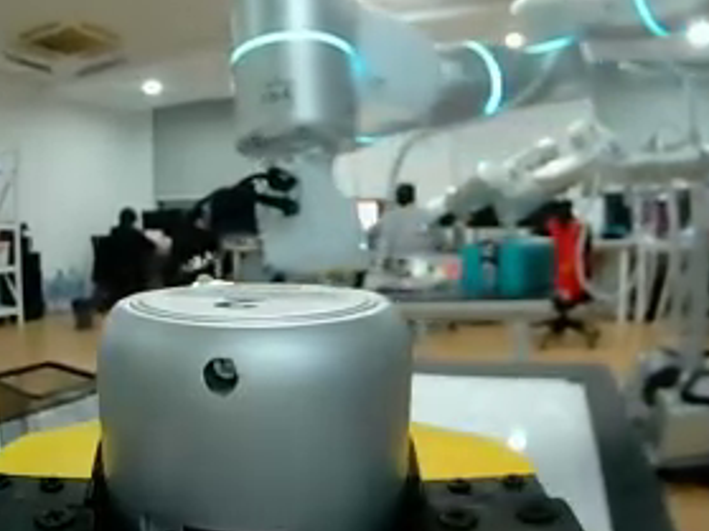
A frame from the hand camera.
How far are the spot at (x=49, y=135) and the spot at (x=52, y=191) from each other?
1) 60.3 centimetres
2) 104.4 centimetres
1

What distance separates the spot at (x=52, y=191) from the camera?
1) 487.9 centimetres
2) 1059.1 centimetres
1

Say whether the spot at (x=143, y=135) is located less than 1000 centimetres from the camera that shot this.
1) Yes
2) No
1

